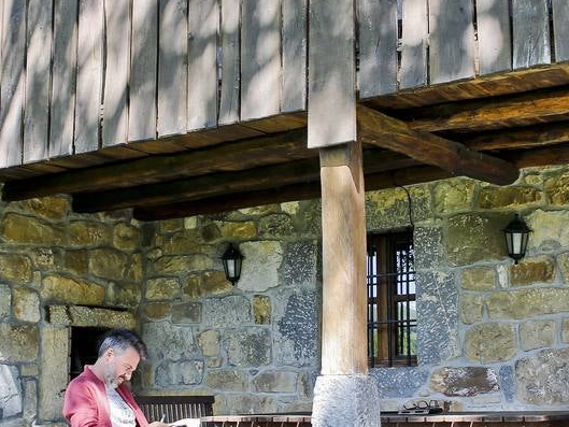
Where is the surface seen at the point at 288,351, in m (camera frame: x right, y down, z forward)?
(0.02, 0.94, 6.97)

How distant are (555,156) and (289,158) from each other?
1507 millimetres

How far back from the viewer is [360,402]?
4.24m

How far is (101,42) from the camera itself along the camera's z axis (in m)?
5.37

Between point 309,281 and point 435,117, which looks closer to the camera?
point 435,117

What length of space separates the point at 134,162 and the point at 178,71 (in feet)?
3.32

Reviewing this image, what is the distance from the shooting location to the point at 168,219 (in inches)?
303

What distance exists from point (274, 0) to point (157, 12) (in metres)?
0.73

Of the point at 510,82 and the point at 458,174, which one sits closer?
the point at 510,82

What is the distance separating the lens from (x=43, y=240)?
6.80 metres

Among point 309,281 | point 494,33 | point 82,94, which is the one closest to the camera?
point 494,33

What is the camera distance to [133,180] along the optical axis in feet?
19.6

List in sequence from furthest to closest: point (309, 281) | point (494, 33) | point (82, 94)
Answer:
point (309, 281) > point (82, 94) > point (494, 33)

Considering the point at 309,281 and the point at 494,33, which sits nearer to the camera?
the point at 494,33

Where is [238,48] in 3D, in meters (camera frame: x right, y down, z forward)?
(-0.22, -0.78, 4.83)

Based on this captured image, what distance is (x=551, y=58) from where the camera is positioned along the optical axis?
13.3ft

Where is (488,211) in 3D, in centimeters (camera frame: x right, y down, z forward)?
(125, -1, 639)

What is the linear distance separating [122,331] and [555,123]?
245 centimetres

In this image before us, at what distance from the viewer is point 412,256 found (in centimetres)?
678

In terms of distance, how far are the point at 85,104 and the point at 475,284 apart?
2640 millimetres

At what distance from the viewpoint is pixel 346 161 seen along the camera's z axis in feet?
14.7

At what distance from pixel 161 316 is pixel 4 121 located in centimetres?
243

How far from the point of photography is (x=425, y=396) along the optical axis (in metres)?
6.35
